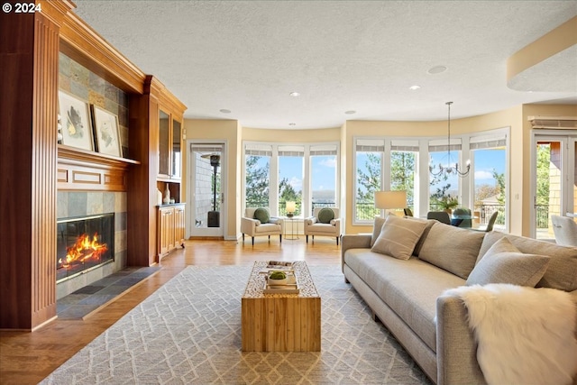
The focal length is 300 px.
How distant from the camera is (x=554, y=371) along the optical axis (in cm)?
141

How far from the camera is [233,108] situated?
5941mm

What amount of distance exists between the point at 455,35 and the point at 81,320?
4453mm

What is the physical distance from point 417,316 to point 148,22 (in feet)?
11.1

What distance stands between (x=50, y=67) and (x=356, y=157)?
18.8ft

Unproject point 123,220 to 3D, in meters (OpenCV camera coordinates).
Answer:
(-2.37, 0.40, 4.31)

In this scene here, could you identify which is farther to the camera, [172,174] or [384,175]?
[384,175]

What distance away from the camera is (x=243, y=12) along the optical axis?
8.87 feet

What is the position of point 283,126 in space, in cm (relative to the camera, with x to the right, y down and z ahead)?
(-12, -164, 749)

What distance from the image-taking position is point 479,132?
636cm

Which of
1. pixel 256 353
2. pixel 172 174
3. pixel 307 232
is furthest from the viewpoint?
pixel 307 232

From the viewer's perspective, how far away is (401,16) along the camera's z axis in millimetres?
2744

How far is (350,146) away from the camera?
6.93 m

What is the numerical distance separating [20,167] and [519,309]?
346 centimetres

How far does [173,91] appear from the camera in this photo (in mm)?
4953

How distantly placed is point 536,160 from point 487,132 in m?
1.06

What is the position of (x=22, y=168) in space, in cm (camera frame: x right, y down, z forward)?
(-211, -19, 238)

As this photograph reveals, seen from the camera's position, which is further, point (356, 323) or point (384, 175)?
point (384, 175)

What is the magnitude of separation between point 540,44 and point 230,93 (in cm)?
406

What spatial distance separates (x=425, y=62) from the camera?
3721 millimetres

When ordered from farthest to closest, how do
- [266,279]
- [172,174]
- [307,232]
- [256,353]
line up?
1. [307,232]
2. [172,174]
3. [266,279]
4. [256,353]

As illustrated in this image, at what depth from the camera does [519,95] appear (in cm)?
503

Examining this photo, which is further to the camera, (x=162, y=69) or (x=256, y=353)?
(x=162, y=69)
